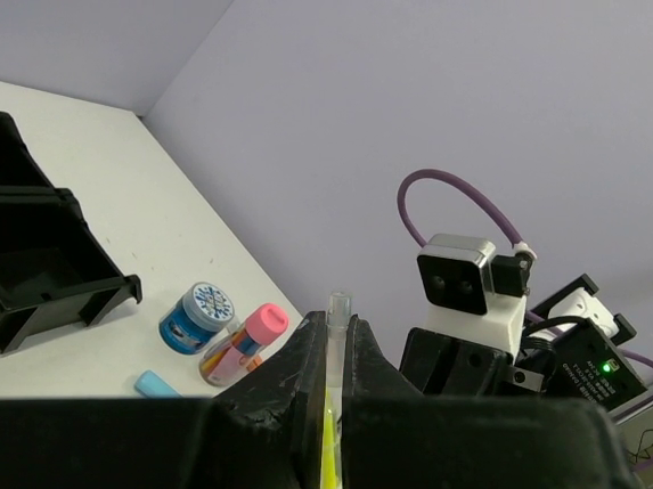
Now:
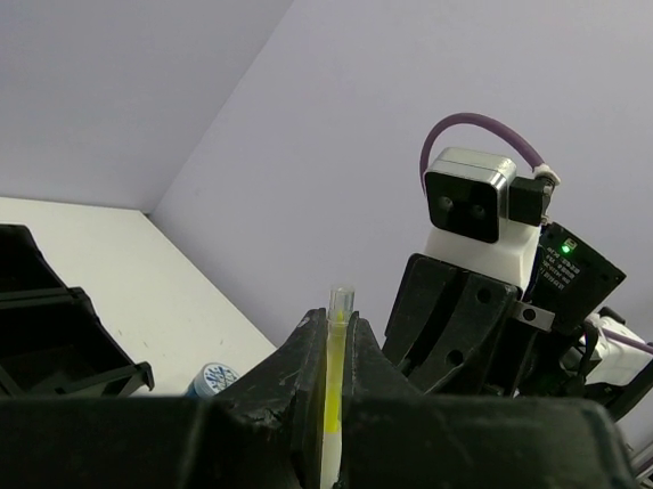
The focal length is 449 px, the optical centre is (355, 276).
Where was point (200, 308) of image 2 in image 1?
[191, 223]
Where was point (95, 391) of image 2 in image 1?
[81, 300]
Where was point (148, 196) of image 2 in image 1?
[142, 97]
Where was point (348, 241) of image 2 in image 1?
[350, 172]
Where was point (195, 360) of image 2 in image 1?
[184, 277]
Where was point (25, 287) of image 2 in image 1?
[8, 182]
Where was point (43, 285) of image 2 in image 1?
[29, 182]
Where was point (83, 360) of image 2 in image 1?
[69, 265]
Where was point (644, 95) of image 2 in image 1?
out of view
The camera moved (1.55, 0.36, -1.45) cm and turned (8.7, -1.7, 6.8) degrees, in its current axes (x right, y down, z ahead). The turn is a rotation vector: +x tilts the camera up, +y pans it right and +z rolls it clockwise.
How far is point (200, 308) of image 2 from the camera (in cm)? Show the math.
In image 1: (191, 223)
Lens distortion: small
Corrected for the turn = (191, 223) rotated by (-8.7, 1.7, -6.8) degrees = (205, 310)
Parallax in x = 205 - 200 = 5 px, too small to triangulate
Estimated depth ≈ 79.1 cm
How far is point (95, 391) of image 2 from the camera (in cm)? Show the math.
In image 1: (81, 300)
Lens distortion: small
Corrected for the turn = (81, 300) rotated by (-8.7, 1.7, -6.8) degrees = (101, 400)
Parallax in y = 400 - 391 = 9 px, too small to triangulate
Estimated depth ≈ 42.9 cm
